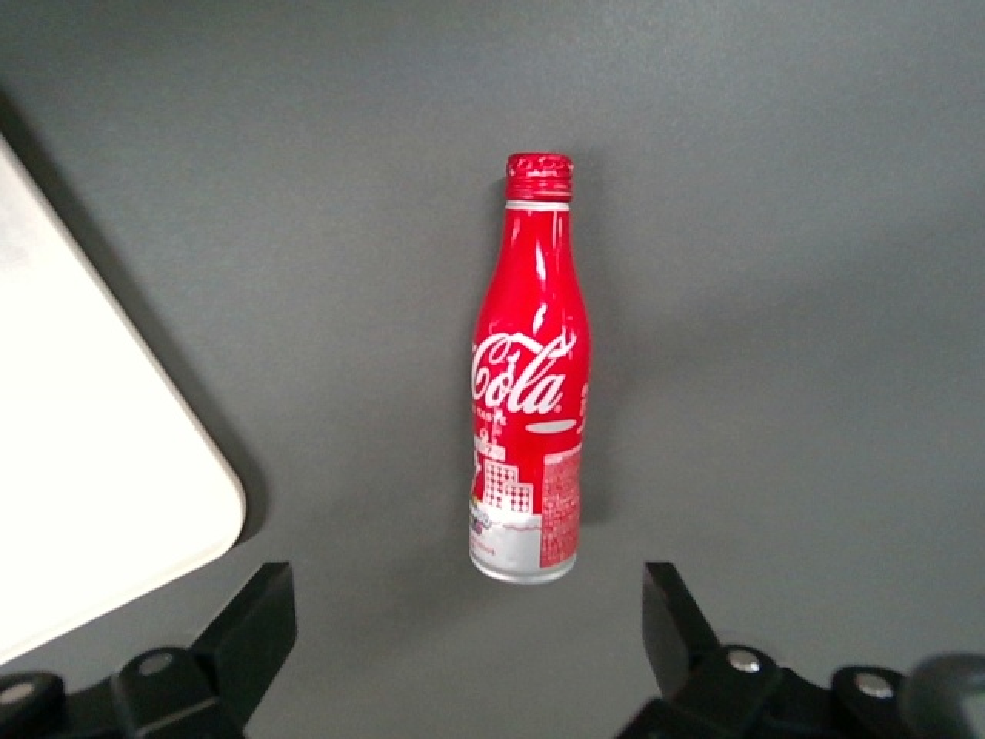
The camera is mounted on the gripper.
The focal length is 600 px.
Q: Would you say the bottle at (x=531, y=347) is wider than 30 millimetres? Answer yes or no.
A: Yes.
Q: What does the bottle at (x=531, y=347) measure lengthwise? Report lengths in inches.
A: 7.1 inches.
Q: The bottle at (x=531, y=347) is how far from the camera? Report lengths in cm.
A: 23.7 centimetres.
